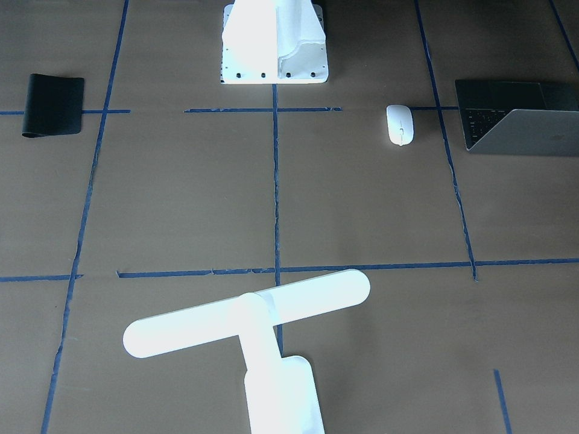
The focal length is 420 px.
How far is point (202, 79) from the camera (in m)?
1.021
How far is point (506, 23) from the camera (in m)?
1.151
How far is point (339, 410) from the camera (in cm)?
73.4
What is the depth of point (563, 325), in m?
0.814
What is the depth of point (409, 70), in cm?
106.6
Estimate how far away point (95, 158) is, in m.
0.923
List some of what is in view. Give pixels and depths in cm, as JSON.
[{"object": "black mouse pad", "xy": [53, 105], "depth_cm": 96.8}, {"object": "white computer mouse", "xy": [399, 117], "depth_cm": 97.5}, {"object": "grey laptop", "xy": [509, 118], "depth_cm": 78.1}, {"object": "white desk lamp", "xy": [281, 394], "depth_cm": 42.0}]
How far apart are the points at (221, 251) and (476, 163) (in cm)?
61.1
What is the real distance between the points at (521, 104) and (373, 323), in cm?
66.2
